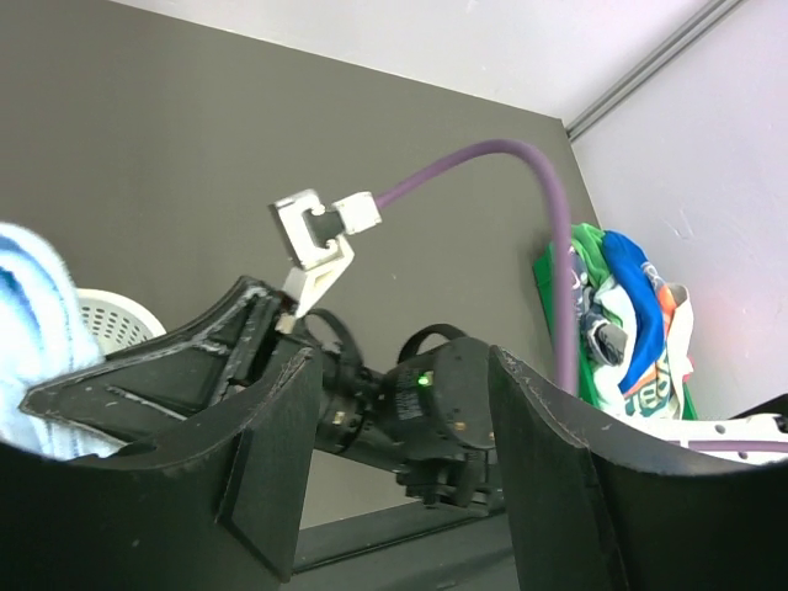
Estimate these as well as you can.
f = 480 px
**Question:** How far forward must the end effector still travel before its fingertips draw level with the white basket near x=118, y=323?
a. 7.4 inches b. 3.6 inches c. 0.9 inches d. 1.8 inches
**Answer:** a

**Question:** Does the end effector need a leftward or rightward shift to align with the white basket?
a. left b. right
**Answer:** a

